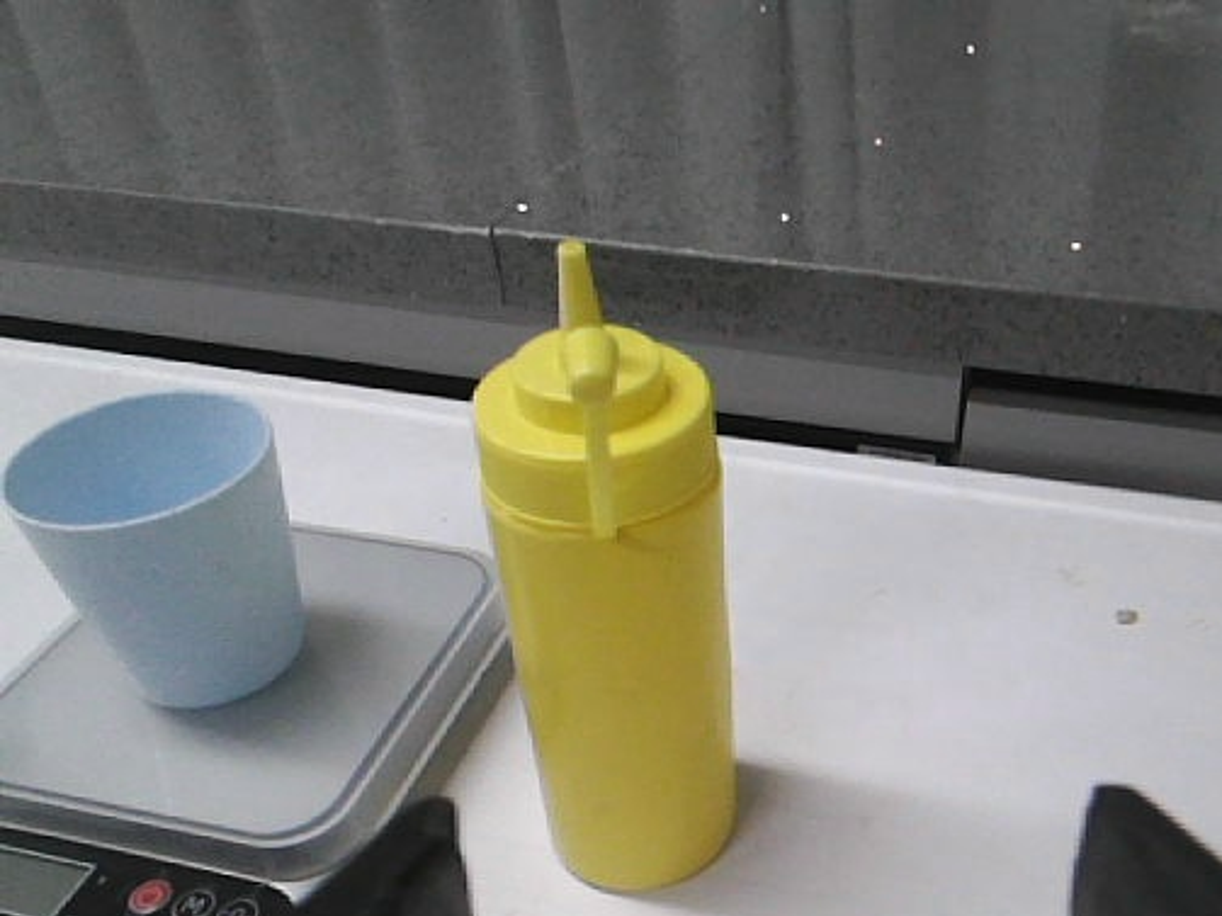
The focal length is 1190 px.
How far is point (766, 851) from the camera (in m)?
0.392
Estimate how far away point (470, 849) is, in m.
0.395
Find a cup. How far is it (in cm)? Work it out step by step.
Pixel: (122, 496)
Endpoints: (125, 399), (181, 704)
Apparent size = sqrt((181 - 125)**2 + (704 - 399)**2) = 310 px
Actual size ~ 10.1 cm
Depth = focal length * actual size / apparent size = 1190 * 10.1 / 310 = 38.8 cm
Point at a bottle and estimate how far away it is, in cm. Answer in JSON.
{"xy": [601, 475], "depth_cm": 28.1}
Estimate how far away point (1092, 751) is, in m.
0.427
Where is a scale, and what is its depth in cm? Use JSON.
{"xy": [163, 832], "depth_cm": 36.2}
